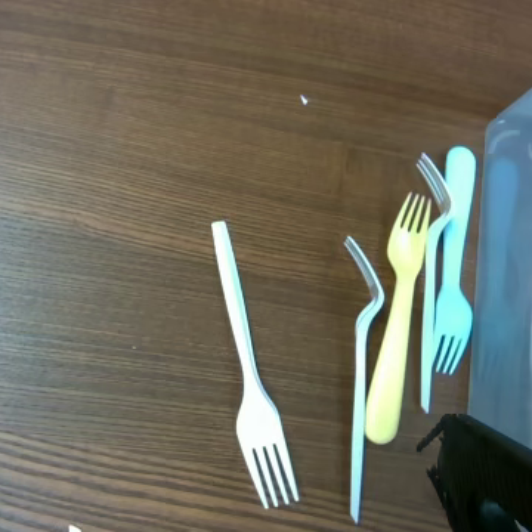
Which would a vertical shutter slit moving right-to-left across the frame expose last, the white fork located at (260,433) or the yellow fork located at (408,235)? Answer in JSON.
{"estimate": "the white fork"}
If a printer prints this photo starting from its top edge, which of the white fork located at (260,433) or the yellow fork located at (408,235) gets printed first? Answer in JSON.
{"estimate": "the yellow fork"}
Scanning the photo from the right edge inward, does the yellow fork located at (408,235) show up earlier than the white fork located at (260,433)? Answer in JSON.
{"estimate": "yes"}
